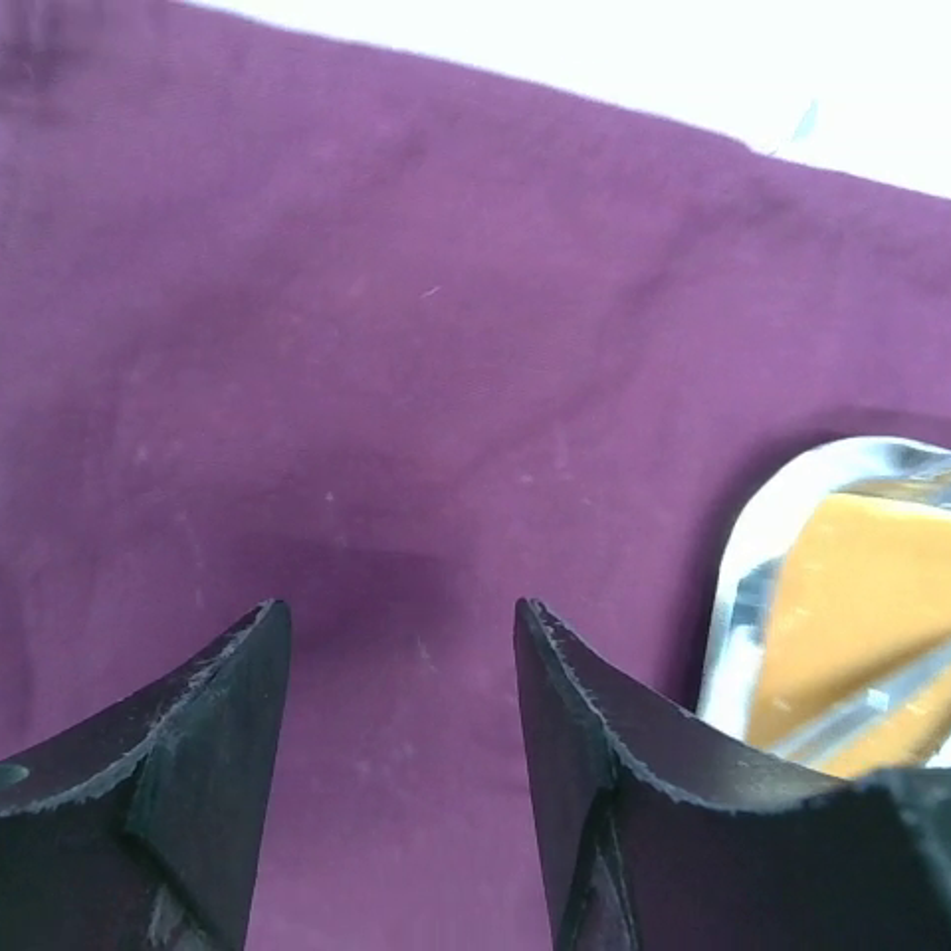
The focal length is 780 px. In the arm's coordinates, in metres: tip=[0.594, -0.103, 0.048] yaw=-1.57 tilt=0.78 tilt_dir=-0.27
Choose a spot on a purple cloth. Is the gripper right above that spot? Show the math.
Purple cloth: at (387, 341)
Spot straight below the gripper: (381, 583)
Error right in the image: about 0.001 m
Error up in the image: about 0.052 m
Image right, in the arm's axes = (cos(yaw), sin(yaw)) = (cos(-1.57), sin(-1.57)) = (0.001, -1.000)
Image up, in the arm's axes = (-sin(yaw), cos(yaw)) = (1.000, 0.001)
Move = error right * image right + error up * image up = 0.001 * (0.001, -1.000) + 0.052 * (1.000, 0.001) = (0.052, -0.001) m
New position = tip + move = (0.594, -0.103) + (0.052, -0.001) = (0.646, -0.104) m
Length of the move = sqrt(0.052^2 + (-0.001)^2) = 0.052 m
Lined up (within 0.02 m)? 0.052 >= 0.02, so no
